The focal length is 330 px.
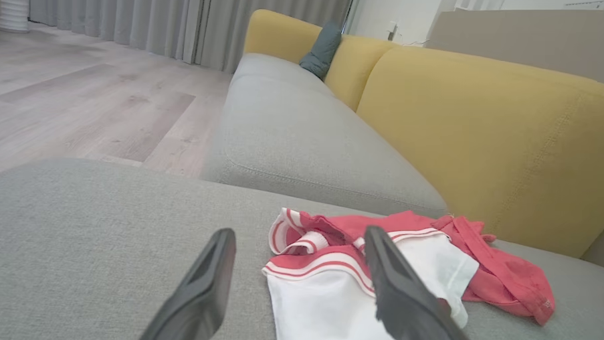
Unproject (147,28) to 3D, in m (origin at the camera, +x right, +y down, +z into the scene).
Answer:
(-1.547, -1.413, 3.397)

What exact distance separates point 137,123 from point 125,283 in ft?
4.935

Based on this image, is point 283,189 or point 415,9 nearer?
point 283,189

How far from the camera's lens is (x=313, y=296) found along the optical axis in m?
0.240

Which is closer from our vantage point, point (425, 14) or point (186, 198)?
point (186, 198)

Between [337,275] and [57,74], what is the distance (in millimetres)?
2310

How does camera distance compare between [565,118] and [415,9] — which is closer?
[565,118]

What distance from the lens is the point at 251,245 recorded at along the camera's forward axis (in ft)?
1.072

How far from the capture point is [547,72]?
2.469 feet

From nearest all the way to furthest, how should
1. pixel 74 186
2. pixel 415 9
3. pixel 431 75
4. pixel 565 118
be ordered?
1. pixel 74 186
2. pixel 565 118
3. pixel 431 75
4. pixel 415 9

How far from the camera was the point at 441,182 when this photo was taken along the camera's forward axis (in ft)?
2.894

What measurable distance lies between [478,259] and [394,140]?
0.860 meters

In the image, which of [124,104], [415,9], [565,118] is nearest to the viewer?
[565,118]

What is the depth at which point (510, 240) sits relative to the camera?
0.700 meters

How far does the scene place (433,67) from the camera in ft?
3.650

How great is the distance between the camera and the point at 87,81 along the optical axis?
193.5 centimetres

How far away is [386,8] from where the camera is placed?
2.546 metres

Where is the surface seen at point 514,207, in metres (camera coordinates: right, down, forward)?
(0.451, 0.079, 0.685)

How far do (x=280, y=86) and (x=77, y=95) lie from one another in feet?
3.641

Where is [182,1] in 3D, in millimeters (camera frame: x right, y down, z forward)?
(-1165, -1640, 3353)

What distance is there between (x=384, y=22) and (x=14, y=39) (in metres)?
2.715

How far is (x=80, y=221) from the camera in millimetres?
298

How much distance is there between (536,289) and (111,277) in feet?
1.331
